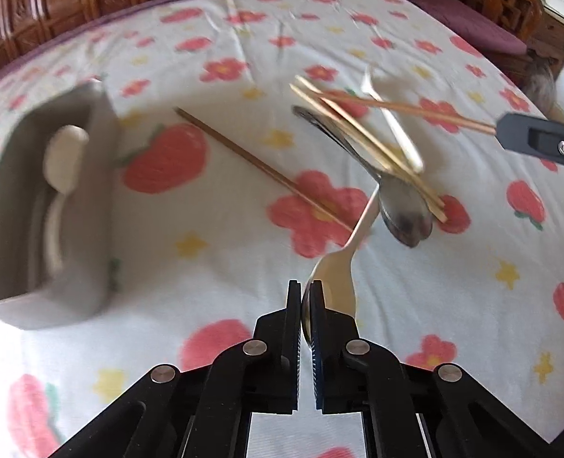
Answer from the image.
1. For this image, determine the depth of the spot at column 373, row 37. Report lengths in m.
Roughly 0.344 meters
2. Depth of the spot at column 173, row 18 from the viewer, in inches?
Roughly 15.9 inches
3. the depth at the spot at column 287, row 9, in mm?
Roughly 400 millimeters
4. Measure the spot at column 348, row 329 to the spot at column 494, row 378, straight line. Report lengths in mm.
Roughly 139 millimeters
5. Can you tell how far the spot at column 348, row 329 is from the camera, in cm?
Roughly 9.1 centimeters
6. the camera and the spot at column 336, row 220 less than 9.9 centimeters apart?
Nope
